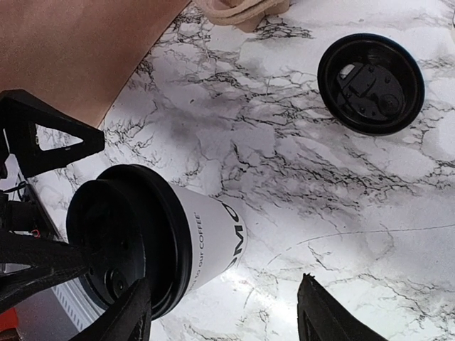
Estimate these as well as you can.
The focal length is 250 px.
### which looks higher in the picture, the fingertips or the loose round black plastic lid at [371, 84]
the loose round black plastic lid at [371, 84]

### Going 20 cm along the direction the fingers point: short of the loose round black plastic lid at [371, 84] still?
no

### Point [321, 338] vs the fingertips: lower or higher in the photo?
lower

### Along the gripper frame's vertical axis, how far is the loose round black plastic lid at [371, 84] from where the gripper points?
up: 7.6 cm

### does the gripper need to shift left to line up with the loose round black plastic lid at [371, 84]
no

